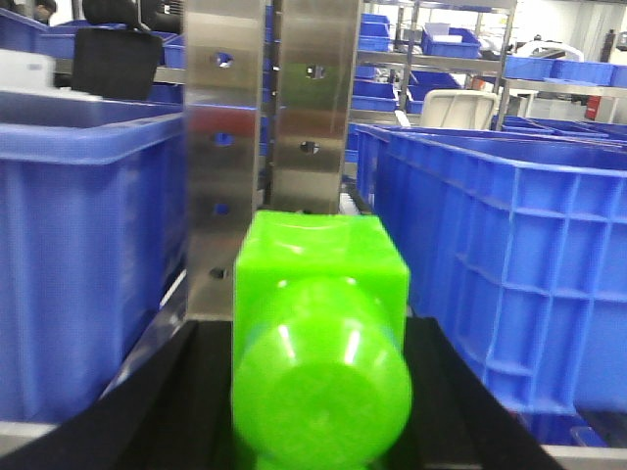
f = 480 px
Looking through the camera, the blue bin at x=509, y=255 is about 29.5 centimeters away.
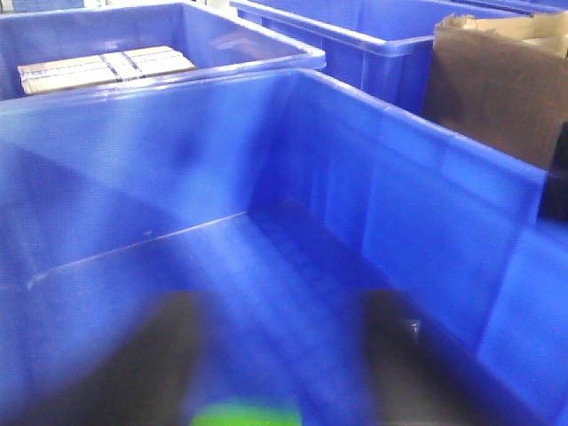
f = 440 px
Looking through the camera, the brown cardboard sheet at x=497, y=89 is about 48.5 centimeters away.
